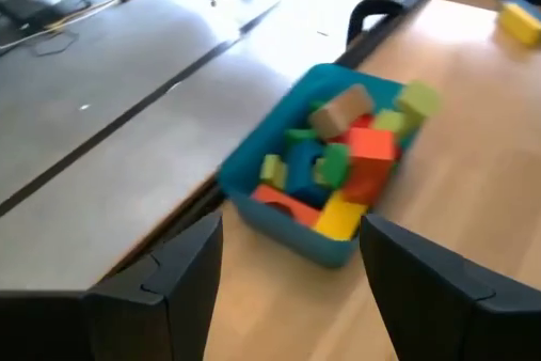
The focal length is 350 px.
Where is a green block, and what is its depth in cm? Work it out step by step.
Location: (335, 165)
Endpoints: (330, 185), (340, 143)
Size in the image = √((340 - 330)² + (185 - 143)²) = 43 px
Physical size ≈ 3.6 cm
Distance from the camera = focal length × physical size / size in the image = 350 × 3.6 / 43 = 29.3 cm
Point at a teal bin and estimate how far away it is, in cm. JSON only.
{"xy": [328, 79], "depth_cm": 36.8}
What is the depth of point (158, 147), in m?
1.63
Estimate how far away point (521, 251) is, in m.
0.28
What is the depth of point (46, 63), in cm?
224.5
